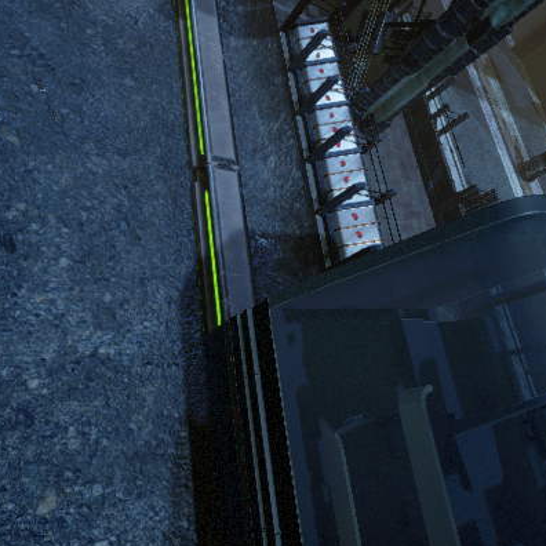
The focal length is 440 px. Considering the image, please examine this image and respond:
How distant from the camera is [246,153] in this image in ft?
30.9

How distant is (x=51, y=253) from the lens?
6823mm

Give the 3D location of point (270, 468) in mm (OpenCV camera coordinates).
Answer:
(-17, 1943, 4580)

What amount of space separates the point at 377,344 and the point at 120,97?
6.59 metres

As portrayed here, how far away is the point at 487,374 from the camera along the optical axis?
14.8 ft

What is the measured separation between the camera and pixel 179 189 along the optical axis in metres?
8.46

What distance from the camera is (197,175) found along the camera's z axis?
858cm

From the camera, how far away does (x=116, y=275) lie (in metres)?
7.27

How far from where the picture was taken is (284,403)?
173 inches

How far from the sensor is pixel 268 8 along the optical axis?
10.4 meters

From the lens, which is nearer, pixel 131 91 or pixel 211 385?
pixel 211 385

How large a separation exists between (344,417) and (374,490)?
914 millimetres

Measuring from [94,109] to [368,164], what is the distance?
603 centimetres

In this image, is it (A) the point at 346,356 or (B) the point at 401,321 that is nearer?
(B) the point at 401,321

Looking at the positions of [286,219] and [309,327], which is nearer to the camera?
[309,327]

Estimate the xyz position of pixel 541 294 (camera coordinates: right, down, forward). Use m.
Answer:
(7.83, 0.59, 12.83)

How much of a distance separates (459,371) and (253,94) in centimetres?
780

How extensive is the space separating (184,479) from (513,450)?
4.66 m

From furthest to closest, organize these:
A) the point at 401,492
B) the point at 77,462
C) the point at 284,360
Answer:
the point at 77,462
the point at 401,492
the point at 284,360

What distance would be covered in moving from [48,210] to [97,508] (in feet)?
14.4

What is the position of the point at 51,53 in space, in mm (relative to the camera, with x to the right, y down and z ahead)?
(-4049, -4039, 7877)

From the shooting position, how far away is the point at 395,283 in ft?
14.3

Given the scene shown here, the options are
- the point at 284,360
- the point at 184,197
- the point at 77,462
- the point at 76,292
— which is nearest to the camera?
the point at 284,360
